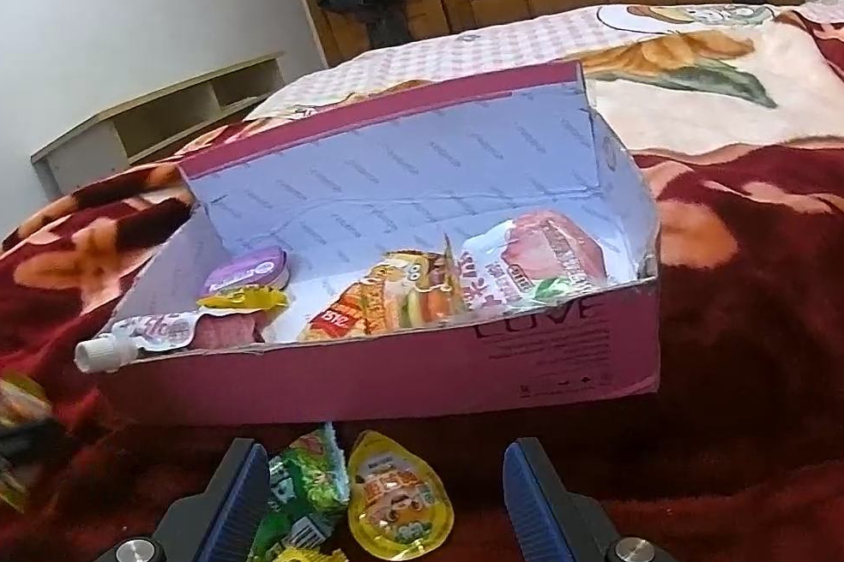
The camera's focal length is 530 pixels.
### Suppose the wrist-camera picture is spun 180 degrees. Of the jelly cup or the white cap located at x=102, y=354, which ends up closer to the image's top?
the jelly cup

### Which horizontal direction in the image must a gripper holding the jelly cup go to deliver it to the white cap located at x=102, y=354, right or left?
left

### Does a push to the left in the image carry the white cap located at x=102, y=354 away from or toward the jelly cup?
away from

